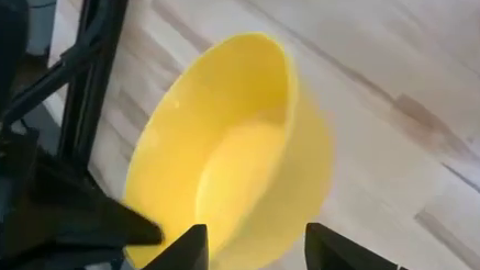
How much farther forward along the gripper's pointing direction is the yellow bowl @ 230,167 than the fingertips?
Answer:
That'd be 8.7 cm.
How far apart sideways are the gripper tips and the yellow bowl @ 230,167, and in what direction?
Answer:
Best guess: 1.1 cm to the left.
